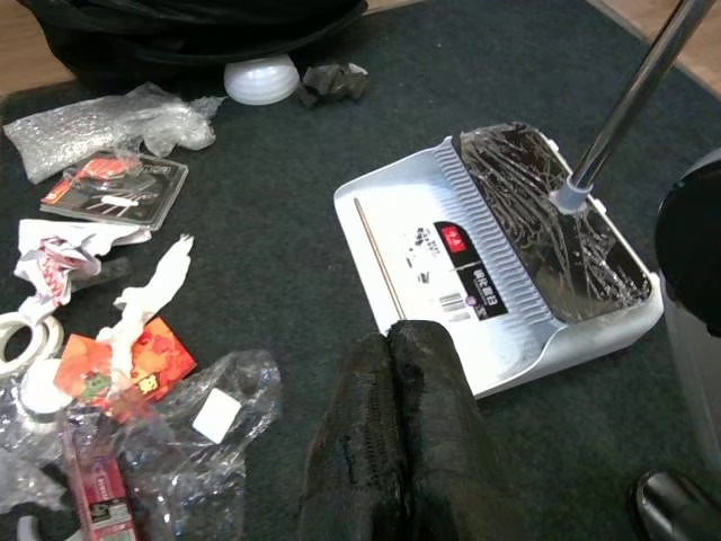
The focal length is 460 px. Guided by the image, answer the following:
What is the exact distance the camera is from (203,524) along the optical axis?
32.3 centimetres

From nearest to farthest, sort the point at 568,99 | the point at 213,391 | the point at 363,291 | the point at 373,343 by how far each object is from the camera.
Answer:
1. the point at 373,343
2. the point at 213,391
3. the point at 363,291
4. the point at 568,99

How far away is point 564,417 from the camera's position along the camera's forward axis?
38.0 centimetres

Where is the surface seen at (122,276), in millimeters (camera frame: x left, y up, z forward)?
(244, -7, 453)

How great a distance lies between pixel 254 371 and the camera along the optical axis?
0.375m

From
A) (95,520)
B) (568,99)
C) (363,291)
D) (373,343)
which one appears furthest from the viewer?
(568,99)

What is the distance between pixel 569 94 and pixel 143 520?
0.642 m

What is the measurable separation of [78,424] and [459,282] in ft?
1.123

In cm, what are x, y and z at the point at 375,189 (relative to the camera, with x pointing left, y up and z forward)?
(-0.9, 8.5, 49.0)

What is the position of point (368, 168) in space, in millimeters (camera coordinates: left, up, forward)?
(-2, 115, 523)

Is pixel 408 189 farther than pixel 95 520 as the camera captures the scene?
Yes

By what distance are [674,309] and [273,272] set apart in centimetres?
33.1

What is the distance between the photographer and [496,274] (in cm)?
43.0

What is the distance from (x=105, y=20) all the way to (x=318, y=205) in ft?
0.921

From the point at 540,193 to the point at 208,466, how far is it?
1.170ft

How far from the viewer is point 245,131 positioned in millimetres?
562

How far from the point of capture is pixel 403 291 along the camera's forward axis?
16.80 inches

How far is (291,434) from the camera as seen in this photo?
1.206ft

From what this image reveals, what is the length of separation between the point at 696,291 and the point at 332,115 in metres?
0.457

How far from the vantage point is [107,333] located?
38.8cm

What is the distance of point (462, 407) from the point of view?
0.068 meters

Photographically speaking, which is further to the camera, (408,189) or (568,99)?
(568,99)

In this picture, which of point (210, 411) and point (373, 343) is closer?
point (373, 343)
